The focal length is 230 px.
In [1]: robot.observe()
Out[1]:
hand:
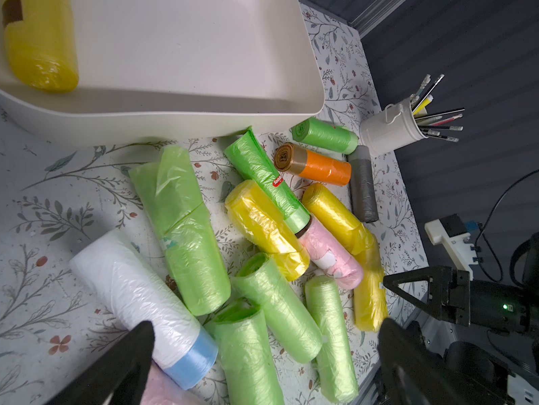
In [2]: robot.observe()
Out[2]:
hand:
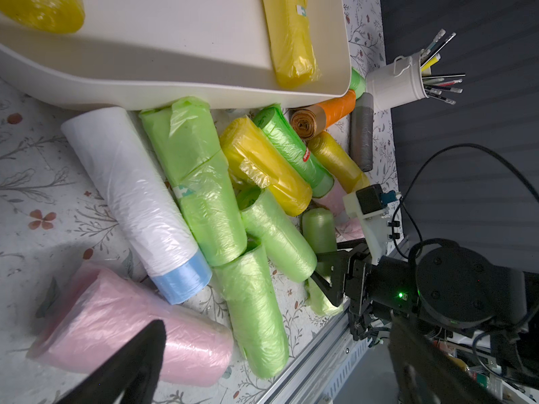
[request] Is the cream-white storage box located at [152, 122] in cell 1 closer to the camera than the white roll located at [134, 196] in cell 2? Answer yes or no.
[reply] no
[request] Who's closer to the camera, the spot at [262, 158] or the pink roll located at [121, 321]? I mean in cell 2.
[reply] the pink roll located at [121, 321]
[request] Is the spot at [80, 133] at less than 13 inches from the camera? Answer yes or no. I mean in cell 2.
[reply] yes
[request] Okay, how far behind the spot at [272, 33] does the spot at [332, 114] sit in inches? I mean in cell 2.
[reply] about 2.2 inches
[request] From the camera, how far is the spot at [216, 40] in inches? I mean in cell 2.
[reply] about 10.1 inches
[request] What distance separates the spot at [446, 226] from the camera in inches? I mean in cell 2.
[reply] about 25.1 inches
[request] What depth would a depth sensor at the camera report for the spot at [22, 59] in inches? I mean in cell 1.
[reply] about 6.6 inches
